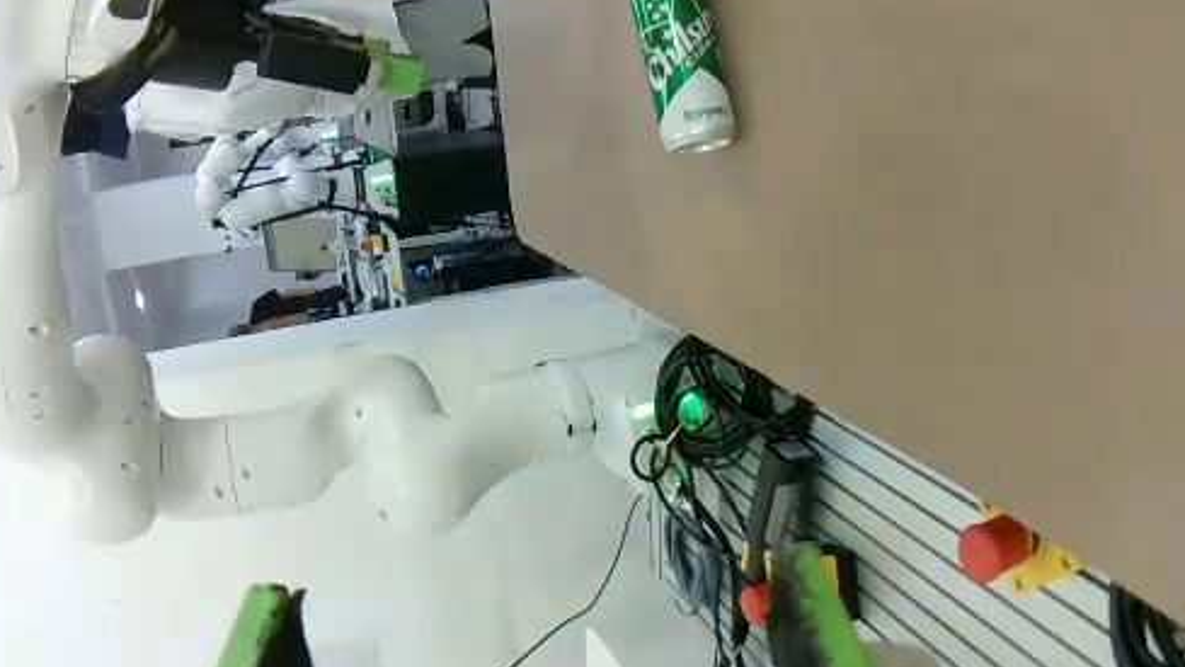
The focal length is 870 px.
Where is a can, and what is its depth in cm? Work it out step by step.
Pixel: (682, 49)
Edges: (644, 61), (718, 44)
Span in the image = √((718 − 644)² + (61 − 44)²) = 76 px
True span ≈ 5.1 cm
Distance = focal length × true span ÷ span in the image = 870 × 5.1 ÷ 76 = 58.4 cm
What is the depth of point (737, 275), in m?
0.616
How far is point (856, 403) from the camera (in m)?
0.507
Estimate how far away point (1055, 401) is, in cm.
35.4
